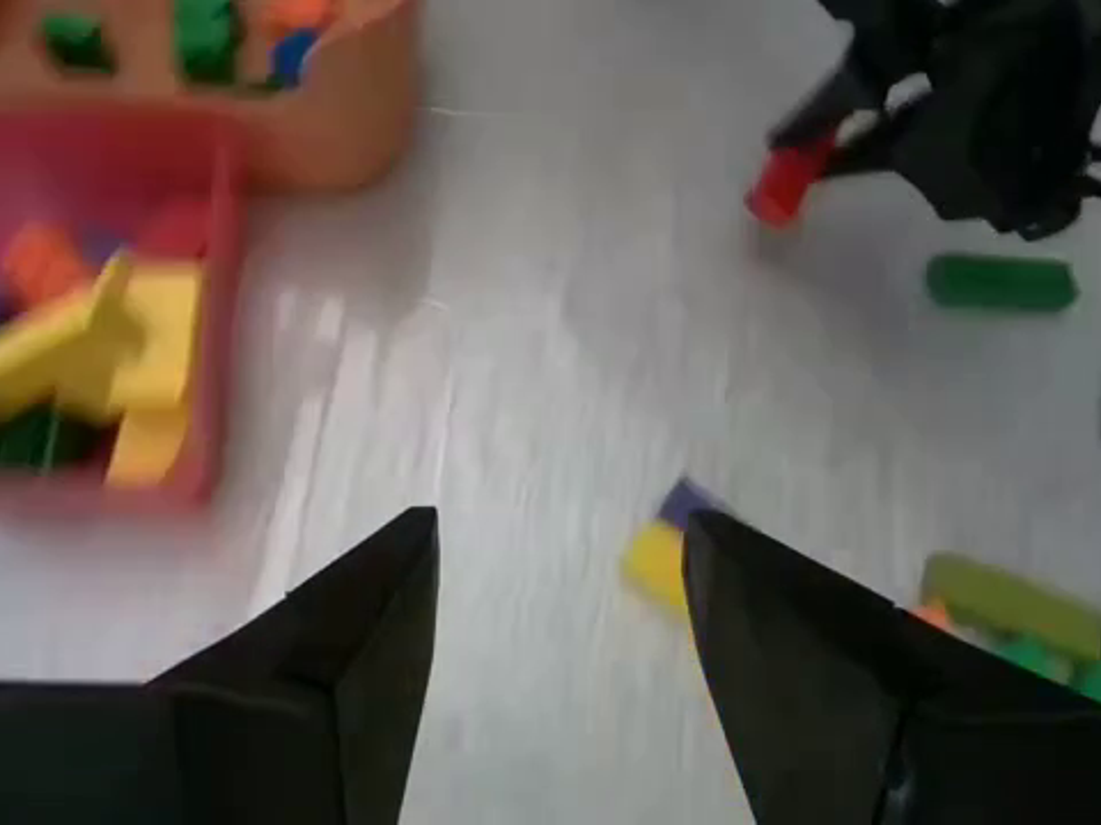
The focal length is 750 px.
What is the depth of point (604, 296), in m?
0.396
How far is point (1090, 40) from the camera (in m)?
0.263
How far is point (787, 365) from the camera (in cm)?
38.6
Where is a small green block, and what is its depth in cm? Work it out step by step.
Position in the image: (72, 35)
Edge pixels: (44, 43), (104, 43)
Span in the image = 104 − 44 = 60 px
True span ≈ 3.4 cm
Depth = focal length × true span / span in the image = 750 × 3.4 / 60 = 42.5 cm
